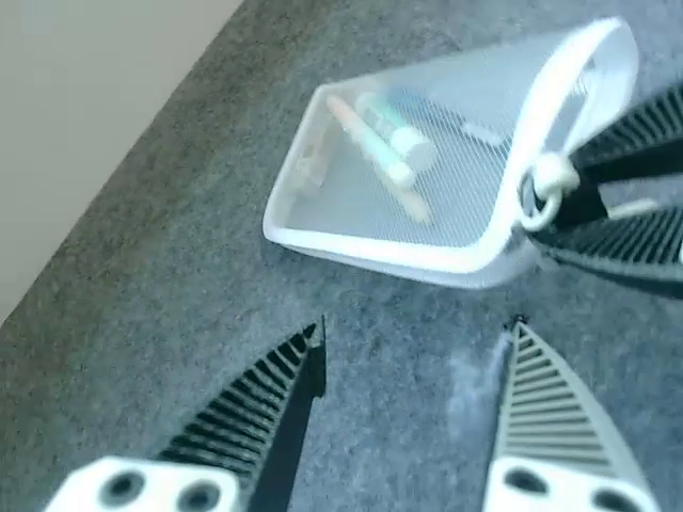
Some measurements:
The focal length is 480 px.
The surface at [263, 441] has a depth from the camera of 9 cm.
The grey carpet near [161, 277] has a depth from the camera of 40 cm.
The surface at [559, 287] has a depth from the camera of 26 cm.
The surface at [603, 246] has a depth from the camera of 14 cm.
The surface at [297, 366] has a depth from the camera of 11 cm.
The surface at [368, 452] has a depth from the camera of 28 cm.
